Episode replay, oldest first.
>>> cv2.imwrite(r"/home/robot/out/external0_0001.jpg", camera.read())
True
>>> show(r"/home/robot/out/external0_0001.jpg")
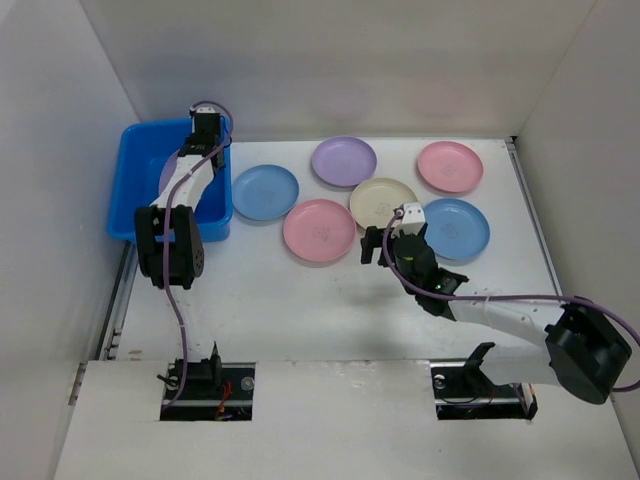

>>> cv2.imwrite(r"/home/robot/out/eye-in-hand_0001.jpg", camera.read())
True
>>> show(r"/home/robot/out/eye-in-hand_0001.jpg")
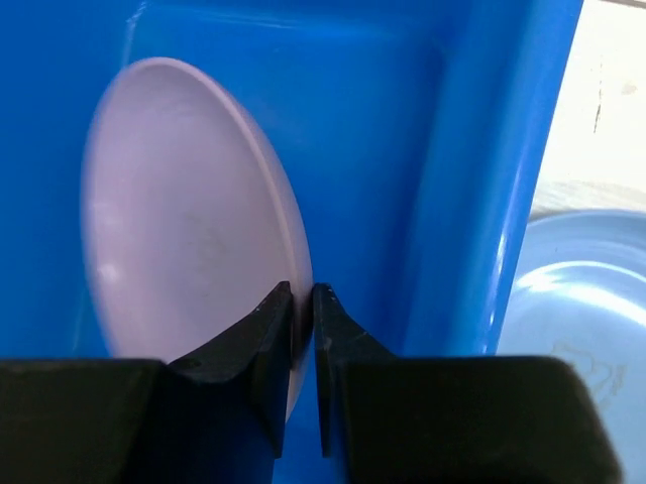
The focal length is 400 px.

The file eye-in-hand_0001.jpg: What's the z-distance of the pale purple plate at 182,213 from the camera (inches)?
Approx. 7.0 inches
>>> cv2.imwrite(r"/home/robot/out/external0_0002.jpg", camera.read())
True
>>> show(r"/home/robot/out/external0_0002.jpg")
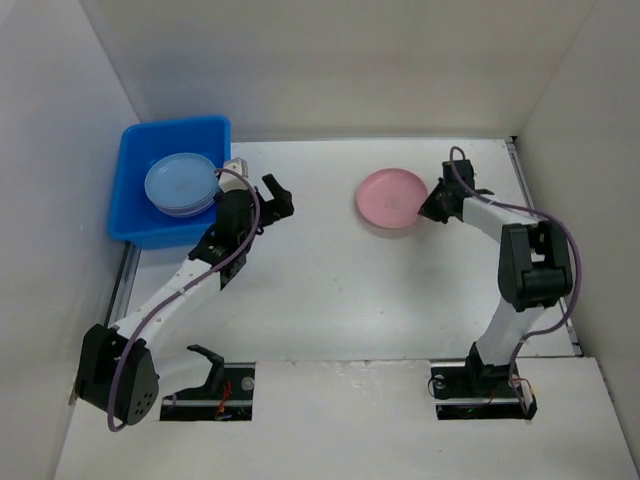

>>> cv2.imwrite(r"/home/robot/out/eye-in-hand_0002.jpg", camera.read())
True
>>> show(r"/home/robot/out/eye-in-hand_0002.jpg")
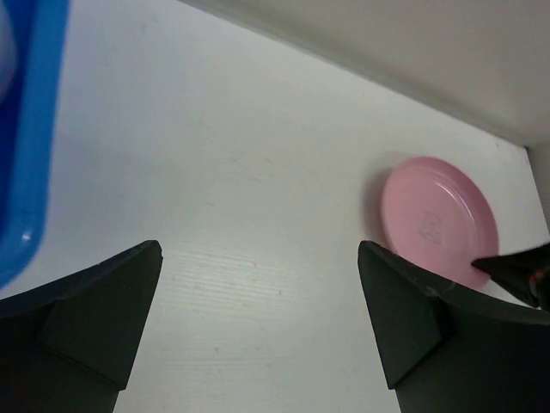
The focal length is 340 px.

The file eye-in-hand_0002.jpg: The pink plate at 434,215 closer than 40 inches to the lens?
Yes
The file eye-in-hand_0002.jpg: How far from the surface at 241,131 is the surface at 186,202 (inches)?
Approx. 4.7 inches
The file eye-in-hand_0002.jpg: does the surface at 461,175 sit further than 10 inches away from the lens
Yes
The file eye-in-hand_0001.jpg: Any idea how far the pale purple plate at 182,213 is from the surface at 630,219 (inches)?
Approx. 10.0 inches
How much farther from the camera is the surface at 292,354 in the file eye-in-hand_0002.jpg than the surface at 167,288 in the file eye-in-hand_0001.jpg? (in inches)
6.4 inches
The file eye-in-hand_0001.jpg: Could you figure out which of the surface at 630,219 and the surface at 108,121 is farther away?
The surface at 630,219
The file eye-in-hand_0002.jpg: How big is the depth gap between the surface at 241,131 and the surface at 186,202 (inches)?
Approx. 2.4 inches
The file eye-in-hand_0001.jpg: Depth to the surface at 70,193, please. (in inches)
Approx. 11.1 inches
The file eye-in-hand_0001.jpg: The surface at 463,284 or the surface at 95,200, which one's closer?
The surface at 463,284
